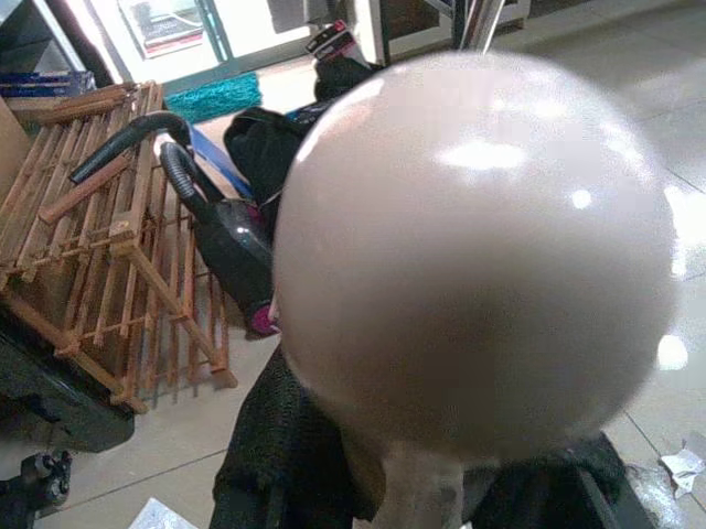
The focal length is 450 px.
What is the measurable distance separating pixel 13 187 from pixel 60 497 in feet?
1.941

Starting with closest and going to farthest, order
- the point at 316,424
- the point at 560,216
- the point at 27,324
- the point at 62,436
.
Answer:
the point at 560,216 → the point at 316,424 → the point at 27,324 → the point at 62,436

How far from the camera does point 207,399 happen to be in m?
0.962

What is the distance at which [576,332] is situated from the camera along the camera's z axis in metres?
0.042

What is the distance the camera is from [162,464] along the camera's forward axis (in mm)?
882

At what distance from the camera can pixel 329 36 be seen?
1265mm

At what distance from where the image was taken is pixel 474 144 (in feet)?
0.142

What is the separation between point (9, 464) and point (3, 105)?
2.490ft

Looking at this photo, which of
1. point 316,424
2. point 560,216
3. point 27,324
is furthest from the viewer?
point 27,324

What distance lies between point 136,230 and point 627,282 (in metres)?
0.727

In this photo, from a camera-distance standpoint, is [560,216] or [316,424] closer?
[560,216]

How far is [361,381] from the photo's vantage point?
0.162 feet

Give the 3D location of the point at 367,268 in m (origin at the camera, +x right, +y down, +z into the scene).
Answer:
(0.001, 0.001, 0.044)

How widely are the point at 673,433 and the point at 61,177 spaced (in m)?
1.180

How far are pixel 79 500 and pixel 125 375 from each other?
0.243 meters

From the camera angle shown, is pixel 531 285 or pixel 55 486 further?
pixel 55 486

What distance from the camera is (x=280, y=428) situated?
0.202 ft

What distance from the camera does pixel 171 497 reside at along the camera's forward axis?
0.837m

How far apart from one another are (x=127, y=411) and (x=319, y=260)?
105.8 centimetres

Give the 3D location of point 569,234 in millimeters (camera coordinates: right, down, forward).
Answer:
(19, -2, 41)

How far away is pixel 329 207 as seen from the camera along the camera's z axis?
47 millimetres

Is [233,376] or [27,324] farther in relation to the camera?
[233,376]

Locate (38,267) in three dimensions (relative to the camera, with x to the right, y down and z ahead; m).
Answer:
(-0.484, 0.009, 0.673)
